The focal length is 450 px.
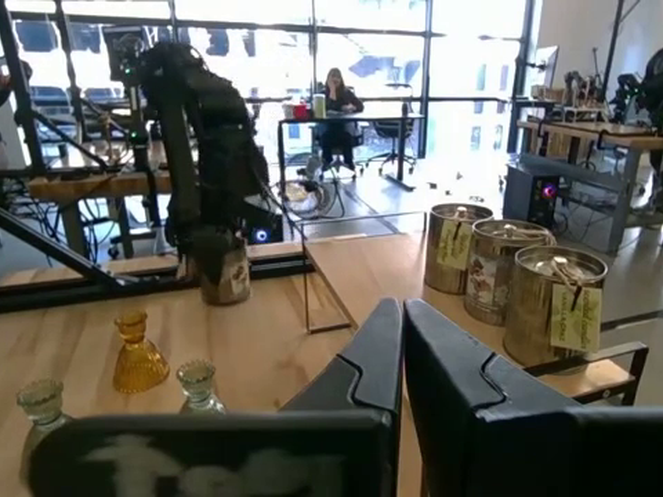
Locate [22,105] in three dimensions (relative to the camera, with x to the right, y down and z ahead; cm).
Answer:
(-109.8, -51.1, 168.2)

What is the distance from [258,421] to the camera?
0.037 m

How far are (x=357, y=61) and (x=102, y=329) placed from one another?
417.9 cm

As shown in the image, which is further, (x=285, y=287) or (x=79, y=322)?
(x=285, y=287)

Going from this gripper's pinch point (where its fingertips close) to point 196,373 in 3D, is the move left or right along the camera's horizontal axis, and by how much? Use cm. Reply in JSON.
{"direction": "left", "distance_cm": 16.0}

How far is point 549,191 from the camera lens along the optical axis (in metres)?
3.335

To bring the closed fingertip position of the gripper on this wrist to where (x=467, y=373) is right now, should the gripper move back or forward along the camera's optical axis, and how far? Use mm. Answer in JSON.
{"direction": "back", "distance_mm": 40}

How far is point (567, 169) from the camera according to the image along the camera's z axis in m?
3.235

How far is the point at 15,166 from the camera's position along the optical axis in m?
1.915

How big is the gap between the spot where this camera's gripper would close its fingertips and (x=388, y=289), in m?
0.425

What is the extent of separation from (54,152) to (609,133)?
10.399 ft

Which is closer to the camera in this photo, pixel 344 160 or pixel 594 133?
pixel 594 133

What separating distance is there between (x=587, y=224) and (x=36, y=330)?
359.7 centimetres

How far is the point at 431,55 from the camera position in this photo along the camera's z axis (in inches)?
175.34

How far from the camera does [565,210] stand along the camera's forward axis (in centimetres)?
342.1

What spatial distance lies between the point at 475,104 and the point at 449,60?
530 mm

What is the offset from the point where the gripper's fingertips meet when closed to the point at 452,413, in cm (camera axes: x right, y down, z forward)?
(-0.1, 0.8, -3.9)

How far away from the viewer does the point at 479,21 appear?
4.384 m

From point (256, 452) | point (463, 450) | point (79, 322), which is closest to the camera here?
point (256, 452)

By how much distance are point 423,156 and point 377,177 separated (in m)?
0.663

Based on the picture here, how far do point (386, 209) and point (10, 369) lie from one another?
3.077 metres

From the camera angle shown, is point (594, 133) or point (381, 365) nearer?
point (381, 365)

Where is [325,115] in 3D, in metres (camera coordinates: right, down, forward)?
(-0.047, -1.193, 4.027)

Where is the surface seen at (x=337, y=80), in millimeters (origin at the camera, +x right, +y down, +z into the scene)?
(67, -1580, 4219)

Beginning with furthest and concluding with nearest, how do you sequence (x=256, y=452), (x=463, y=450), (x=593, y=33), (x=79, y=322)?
(x=593, y=33)
(x=79, y=322)
(x=463, y=450)
(x=256, y=452)

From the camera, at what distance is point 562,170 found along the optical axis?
3.264 metres

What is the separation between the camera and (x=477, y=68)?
14.846ft
